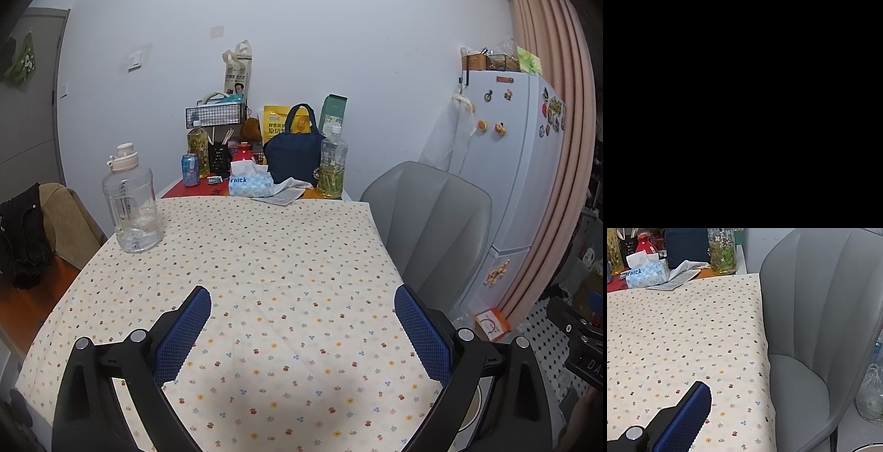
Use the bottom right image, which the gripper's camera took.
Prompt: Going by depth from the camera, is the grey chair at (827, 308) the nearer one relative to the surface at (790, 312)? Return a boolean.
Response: True

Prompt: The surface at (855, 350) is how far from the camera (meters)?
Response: Its depth is about 0.534 m.

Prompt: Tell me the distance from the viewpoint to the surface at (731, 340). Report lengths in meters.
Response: It's 0.490 m away.

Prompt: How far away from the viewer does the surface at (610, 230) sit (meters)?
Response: Maybe 0.842 m.

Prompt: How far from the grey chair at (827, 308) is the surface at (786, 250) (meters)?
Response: ~0.238 m

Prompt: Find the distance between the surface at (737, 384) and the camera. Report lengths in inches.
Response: The surface at (737, 384) sits about 15.5 in away.

